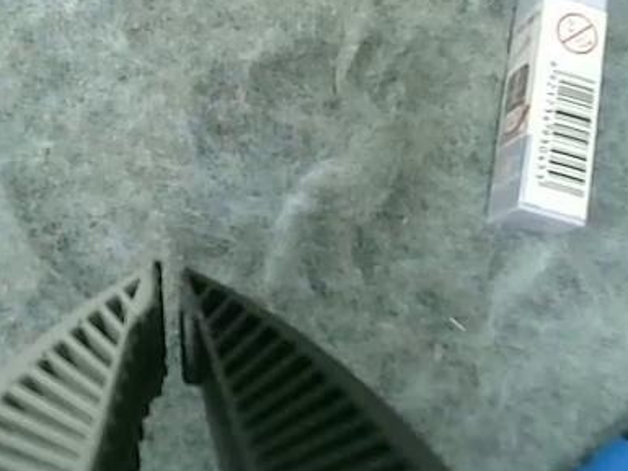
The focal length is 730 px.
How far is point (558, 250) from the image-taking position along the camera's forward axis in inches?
6.60

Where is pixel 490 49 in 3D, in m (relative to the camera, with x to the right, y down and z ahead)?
(0.041, -0.044, 0.175)

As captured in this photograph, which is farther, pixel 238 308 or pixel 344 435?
pixel 238 308

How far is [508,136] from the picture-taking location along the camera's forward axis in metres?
0.166

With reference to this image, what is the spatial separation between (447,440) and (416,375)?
0.045 ft

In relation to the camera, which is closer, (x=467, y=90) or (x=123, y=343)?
(x=123, y=343)

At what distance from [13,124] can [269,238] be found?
0.059 m

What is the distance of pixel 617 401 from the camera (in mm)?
163

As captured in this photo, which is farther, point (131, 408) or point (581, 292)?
point (581, 292)

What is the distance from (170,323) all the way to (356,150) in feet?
0.181

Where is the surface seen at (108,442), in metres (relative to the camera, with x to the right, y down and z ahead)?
(-0.026, 0.026, 0.092)

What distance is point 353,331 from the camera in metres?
0.154

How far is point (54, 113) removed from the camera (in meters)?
0.150

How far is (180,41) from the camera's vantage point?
0.160 m

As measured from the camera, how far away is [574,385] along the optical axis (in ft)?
0.531

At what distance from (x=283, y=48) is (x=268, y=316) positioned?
0.236ft

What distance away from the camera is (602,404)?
0.162 m

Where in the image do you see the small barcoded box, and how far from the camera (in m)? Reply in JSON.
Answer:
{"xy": [553, 100], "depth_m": 0.161}
